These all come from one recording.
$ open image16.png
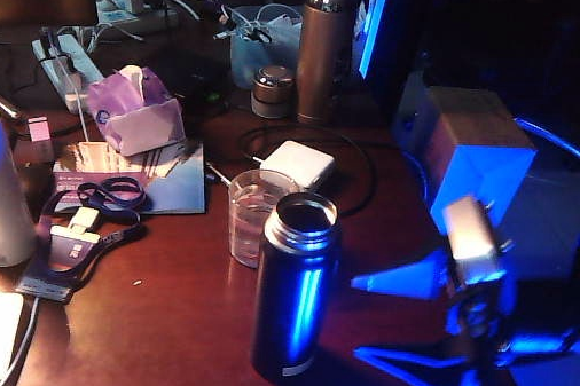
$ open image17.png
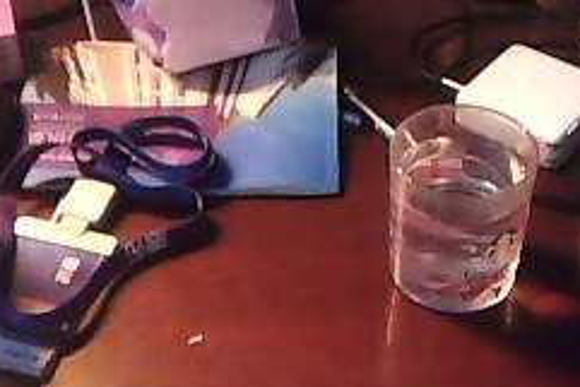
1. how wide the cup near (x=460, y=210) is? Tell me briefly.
From the image, the width of the cup near (x=460, y=210) is estimated at 7.3 centimeters.
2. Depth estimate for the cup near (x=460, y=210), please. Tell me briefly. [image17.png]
The cup near (x=460, y=210) sits 56.2 centimeters from the camera.
